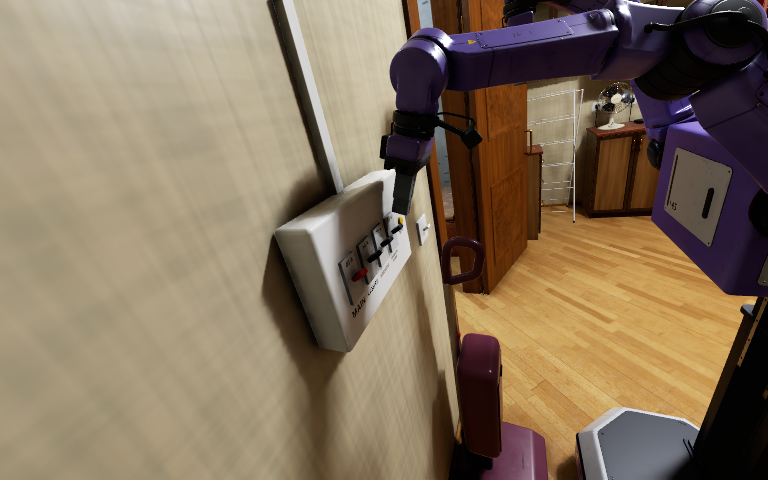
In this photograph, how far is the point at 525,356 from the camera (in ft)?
5.455

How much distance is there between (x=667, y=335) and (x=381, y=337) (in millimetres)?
1911

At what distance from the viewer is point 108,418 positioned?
210mm

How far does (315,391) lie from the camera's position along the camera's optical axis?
423 millimetres

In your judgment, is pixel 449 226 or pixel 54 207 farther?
pixel 449 226

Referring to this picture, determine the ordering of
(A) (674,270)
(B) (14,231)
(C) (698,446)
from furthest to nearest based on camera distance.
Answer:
(A) (674,270), (C) (698,446), (B) (14,231)

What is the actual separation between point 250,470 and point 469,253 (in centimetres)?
199.6

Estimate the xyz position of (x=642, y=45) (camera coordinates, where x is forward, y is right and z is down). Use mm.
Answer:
(335, 308, -232)

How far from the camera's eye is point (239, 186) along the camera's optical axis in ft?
1.025

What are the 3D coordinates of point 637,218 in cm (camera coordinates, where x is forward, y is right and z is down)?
(281.9, 254.6, -21.6)

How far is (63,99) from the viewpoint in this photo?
192 millimetres

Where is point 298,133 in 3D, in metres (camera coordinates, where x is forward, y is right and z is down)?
(0.398, -0.121, -0.151)

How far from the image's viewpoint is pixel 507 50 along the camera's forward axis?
0.345 m

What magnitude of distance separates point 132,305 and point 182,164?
0.128 m

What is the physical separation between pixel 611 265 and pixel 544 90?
1.982 meters

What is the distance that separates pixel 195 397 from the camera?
266mm

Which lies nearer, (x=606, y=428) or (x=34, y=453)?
(x=34, y=453)

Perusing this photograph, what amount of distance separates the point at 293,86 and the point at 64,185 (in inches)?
11.10

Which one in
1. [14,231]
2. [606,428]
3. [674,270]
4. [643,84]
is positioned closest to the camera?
[14,231]

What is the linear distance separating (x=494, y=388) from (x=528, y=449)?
1.833 ft

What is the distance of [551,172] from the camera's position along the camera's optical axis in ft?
11.001

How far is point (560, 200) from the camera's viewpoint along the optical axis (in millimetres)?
3451

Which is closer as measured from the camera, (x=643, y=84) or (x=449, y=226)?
(x=643, y=84)
